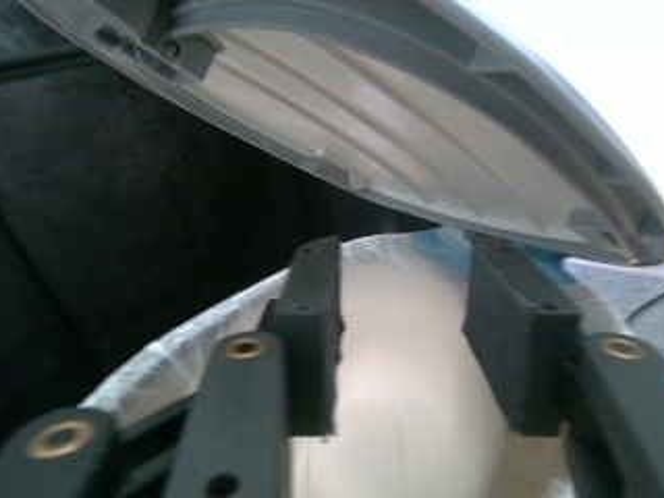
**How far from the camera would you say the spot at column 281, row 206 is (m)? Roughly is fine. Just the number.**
1.45

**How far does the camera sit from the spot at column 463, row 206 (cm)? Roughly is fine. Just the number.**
21

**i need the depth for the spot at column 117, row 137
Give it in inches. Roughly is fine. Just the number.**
44

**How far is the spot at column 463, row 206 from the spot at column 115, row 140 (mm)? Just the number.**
1115

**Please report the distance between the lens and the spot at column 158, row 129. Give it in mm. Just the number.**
1181

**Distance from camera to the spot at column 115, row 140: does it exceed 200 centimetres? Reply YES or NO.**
NO.

